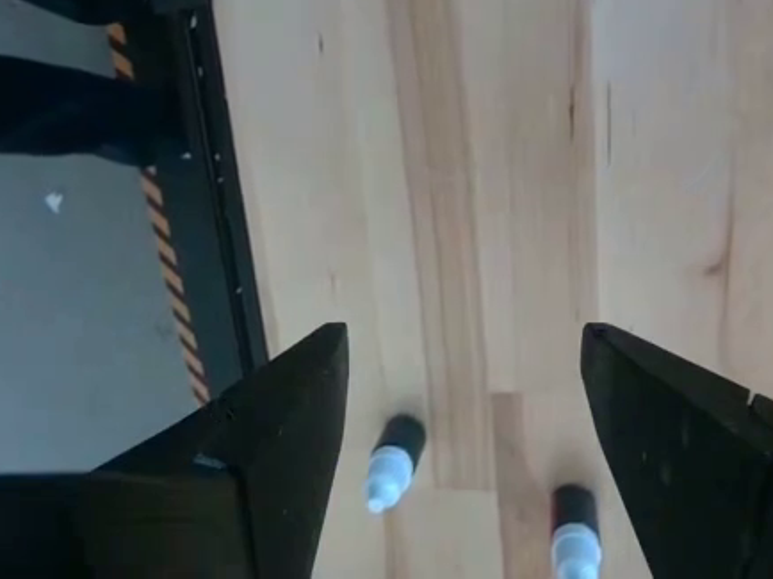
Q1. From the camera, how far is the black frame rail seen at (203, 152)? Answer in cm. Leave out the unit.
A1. 23.8

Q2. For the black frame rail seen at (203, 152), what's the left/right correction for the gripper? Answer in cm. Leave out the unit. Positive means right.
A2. -10.1

